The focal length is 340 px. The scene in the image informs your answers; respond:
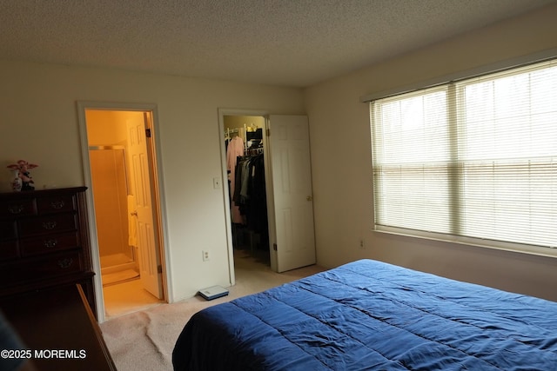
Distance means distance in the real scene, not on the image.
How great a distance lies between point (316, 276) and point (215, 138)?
6.76 ft

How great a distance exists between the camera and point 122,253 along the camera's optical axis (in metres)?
4.92

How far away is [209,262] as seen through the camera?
3.78 meters

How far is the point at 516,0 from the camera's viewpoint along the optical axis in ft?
7.30

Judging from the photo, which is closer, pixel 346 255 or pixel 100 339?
pixel 100 339

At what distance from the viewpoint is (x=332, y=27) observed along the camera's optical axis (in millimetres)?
2492

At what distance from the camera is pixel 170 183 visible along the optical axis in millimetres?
3496

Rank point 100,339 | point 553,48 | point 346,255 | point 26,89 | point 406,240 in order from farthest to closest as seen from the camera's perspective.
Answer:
1. point 346,255
2. point 406,240
3. point 26,89
4. point 553,48
5. point 100,339

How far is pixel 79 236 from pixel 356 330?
2.37 meters

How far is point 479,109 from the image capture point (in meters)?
2.75

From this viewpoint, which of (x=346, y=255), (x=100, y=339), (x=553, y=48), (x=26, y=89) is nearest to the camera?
(x=100, y=339)

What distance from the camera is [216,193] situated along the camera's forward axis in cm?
380

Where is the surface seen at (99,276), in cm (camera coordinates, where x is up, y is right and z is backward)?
(-83, -163, -312)

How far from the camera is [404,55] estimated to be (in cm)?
326

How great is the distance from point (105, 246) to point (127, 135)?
1.78 metres

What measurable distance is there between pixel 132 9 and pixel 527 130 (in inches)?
111

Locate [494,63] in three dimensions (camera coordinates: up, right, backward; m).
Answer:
(0.93, 1.65, -2.60)

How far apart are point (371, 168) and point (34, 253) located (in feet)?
10.3

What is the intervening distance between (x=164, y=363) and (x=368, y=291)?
5.06 feet

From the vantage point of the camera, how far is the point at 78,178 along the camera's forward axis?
304 cm

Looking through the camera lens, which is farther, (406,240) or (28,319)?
(406,240)

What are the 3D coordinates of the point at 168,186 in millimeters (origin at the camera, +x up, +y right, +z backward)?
(-9, -1125, -3486)

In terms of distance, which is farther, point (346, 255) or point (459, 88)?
point (346, 255)
